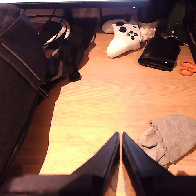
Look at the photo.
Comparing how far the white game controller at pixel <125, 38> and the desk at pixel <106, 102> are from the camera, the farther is the white game controller.
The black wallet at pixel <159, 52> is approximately 3.5 inches in width.
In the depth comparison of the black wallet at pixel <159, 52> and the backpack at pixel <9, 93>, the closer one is the backpack.
